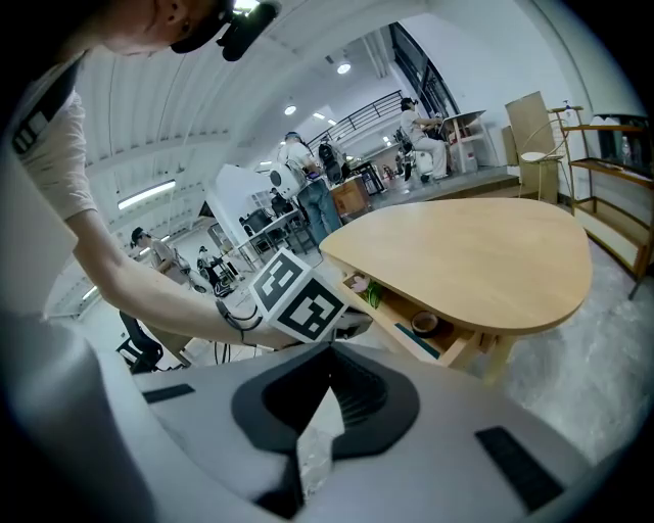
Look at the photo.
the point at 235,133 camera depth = 2.1 m
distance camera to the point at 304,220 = 2.8 m
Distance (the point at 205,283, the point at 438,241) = 2.4 m
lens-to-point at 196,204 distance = 3.8 m
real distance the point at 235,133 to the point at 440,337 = 3.8 m
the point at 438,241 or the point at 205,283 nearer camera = the point at 438,241
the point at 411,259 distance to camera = 0.3 m
